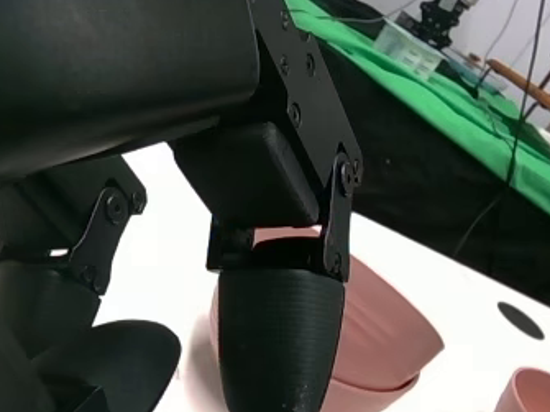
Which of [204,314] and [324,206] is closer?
[324,206]

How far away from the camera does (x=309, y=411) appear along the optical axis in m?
0.129

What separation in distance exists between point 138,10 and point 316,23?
954 mm

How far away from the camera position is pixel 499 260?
116.1 centimetres

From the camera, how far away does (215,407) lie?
31.6 cm

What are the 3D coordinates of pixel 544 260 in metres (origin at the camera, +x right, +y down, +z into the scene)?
(0.493, 0.100, 1.188)

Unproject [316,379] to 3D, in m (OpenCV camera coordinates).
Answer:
(0.008, 0.035, 0.129)

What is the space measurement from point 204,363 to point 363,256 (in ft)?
0.941

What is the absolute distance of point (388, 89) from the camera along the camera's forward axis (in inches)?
38.39

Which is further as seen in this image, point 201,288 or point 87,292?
point 201,288

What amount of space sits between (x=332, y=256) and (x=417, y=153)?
922 millimetres

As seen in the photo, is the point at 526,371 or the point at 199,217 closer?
the point at 526,371

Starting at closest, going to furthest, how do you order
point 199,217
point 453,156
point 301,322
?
point 301,322, point 199,217, point 453,156

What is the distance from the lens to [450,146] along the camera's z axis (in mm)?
1038

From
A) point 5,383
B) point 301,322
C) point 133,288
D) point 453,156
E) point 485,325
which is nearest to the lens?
point 5,383

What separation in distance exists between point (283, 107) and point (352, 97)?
2.844ft

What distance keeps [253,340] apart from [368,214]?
37.12 inches

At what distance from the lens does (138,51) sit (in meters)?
0.075

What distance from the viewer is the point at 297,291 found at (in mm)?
133

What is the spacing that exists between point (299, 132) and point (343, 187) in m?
0.021

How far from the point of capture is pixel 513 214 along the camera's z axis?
1122 millimetres

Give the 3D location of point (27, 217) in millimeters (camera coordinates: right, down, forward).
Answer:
(-51, 2, 132)

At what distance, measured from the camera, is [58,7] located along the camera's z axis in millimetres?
66
